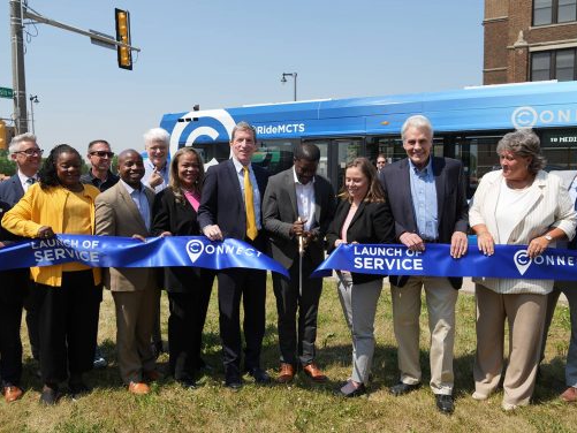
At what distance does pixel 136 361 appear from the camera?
438 centimetres

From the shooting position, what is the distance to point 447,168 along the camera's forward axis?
12.7 ft

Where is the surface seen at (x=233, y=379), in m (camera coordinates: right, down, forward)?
(-0.50, 1.46, 4.32)

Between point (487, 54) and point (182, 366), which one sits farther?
point (487, 54)

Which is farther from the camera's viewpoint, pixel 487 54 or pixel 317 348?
pixel 487 54

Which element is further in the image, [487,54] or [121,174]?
[487,54]

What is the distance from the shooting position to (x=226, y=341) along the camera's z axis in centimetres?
425

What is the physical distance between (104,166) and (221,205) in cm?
136

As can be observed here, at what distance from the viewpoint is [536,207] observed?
12.0ft

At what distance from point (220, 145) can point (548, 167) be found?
7696 mm

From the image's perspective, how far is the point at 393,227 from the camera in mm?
3989

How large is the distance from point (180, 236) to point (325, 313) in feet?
10.2

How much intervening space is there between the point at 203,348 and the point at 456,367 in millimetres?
2720

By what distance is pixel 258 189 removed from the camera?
4397 millimetres

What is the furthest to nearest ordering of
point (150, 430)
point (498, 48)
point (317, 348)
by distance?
point (498, 48), point (317, 348), point (150, 430)

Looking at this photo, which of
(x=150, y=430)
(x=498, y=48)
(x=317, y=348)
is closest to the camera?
(x=150, y=430)

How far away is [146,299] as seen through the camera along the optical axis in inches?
173

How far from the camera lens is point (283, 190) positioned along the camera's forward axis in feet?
14.0

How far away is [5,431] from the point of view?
3.71m

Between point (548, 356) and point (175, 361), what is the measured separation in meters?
3.88

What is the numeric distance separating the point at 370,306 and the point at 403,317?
296 mm

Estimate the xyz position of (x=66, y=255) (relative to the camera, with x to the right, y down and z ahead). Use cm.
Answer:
(-186, 32, 403)

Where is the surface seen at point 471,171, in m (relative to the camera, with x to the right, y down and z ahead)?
(3.60, -0.89, 9.50)
